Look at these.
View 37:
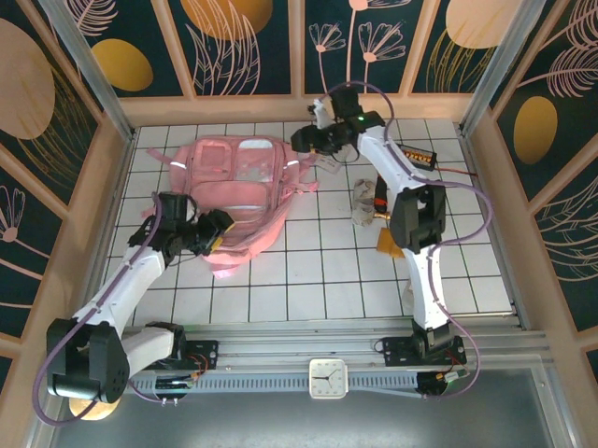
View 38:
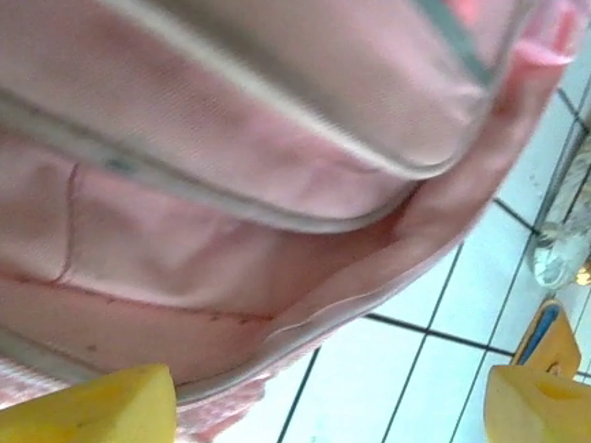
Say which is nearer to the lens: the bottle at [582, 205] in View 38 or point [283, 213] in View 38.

point [283, 213] in View 38

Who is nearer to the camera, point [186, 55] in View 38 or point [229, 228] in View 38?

point [186, 55] in View 38

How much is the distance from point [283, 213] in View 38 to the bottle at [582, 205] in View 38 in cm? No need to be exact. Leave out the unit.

32

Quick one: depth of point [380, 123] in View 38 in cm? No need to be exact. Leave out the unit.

17

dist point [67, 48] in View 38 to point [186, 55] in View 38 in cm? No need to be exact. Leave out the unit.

3

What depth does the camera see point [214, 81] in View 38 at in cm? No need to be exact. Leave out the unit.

14

